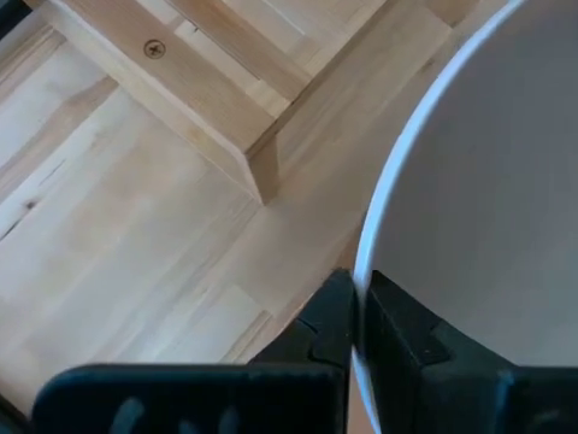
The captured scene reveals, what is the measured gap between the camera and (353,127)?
335 millimetres

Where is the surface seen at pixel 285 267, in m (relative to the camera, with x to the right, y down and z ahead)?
(-0.002, 0.041, 0.321)

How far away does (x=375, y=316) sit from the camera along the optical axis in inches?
3.32

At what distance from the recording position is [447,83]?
0.095 m

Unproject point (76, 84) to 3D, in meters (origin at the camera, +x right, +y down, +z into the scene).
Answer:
(-0.174, -0.109, 0.338)

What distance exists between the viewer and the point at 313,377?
0.116ft

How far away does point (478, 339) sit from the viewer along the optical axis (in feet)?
0.409

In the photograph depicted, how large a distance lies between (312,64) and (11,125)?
288 millimetres

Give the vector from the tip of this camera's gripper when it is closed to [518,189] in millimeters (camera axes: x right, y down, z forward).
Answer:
(55, -29, 14)

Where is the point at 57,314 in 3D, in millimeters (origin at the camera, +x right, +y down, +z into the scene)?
(-179, 75, 317)

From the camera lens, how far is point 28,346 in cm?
31.5

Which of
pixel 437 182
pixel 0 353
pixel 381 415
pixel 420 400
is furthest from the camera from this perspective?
pixel 0 353

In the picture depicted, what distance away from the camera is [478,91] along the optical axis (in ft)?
0.346

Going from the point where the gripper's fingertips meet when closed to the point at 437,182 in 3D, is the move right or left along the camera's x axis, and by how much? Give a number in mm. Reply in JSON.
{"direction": "right", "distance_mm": 23}

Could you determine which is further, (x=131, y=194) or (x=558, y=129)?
(x=131, y=194)

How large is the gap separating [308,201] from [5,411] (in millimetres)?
274

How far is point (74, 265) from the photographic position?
0.322 m

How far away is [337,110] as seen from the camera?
337 mm

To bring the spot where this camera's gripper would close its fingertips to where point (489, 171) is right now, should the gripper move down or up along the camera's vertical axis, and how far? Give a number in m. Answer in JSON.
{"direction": "up", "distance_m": 0.034}

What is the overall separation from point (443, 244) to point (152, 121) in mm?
285

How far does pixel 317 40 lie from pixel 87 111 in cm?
24.6

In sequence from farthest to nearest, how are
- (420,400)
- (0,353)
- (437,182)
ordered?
(0,353) → (437,182) → (420,400)

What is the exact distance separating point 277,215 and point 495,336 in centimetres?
21.9

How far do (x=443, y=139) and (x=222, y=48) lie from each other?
10.3 cm

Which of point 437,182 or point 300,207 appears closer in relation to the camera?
point 437,182

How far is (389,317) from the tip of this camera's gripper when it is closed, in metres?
0.033
